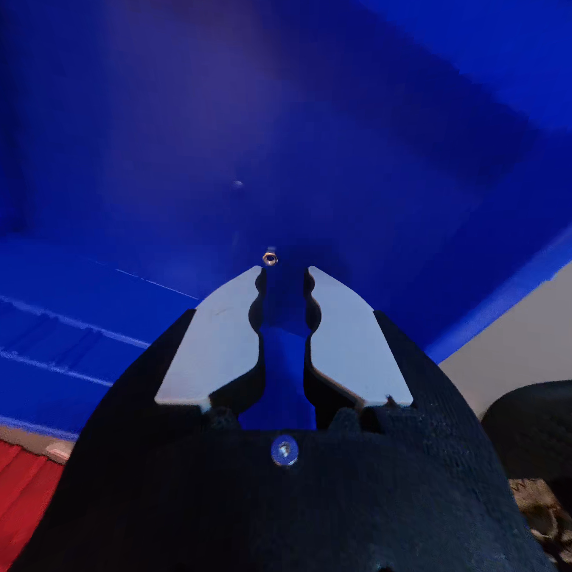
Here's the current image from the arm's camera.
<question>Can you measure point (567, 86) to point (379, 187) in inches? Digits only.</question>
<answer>3.3</answer>
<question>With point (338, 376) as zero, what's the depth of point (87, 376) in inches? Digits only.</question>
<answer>2.2</answer>
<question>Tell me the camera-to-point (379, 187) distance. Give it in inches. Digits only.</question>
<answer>5.4</answer>
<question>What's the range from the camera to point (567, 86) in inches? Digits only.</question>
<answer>4.2</answer>
